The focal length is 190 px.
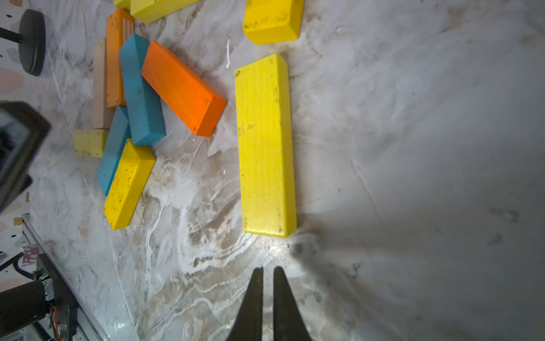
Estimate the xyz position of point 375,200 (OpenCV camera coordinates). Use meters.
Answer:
(0.049, 0.013, 0.088)

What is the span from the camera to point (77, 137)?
24.4 cm

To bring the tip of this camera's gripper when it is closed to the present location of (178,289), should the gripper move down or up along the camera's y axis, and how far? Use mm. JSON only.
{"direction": "down", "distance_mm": 46}

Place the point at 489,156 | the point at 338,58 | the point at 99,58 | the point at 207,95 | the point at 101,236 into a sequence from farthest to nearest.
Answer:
the point at 101,236 → the point at 99,58 → the point at 207,95 → the point at 338,58 → the point at 489,156

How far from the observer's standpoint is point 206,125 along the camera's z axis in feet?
0.432

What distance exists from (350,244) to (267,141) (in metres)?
0.063

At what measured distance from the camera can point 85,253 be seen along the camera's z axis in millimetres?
279

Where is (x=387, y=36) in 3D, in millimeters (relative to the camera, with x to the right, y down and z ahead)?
(53, -55, 85)

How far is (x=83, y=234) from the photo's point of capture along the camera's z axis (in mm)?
281

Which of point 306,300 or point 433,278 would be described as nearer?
point 433,278

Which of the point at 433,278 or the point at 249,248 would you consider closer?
the point at 433,278

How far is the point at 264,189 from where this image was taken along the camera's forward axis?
101mm

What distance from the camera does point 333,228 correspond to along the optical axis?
9.8 cm

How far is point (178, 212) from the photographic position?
6.44 inches

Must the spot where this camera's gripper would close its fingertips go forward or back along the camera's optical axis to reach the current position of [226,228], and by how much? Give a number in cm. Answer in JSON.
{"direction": "forward", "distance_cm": 4.0}

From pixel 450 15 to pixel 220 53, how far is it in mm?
123

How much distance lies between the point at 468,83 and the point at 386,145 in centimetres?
3.3

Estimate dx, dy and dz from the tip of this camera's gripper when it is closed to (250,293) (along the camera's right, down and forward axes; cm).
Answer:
(-0.8, -0.5, -2.0)

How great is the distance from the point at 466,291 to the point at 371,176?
52 mm

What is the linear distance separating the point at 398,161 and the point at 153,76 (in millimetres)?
179

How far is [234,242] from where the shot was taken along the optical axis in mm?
132

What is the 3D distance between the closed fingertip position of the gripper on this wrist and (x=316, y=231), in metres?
0.033

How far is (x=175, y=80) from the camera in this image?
0.140 m

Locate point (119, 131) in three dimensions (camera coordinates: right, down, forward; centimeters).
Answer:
(-14.4, -3.3, 18.4)

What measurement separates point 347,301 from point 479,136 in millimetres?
86

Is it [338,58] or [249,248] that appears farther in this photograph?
[249,248]

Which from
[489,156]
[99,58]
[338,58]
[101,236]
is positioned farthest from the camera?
[101,236]
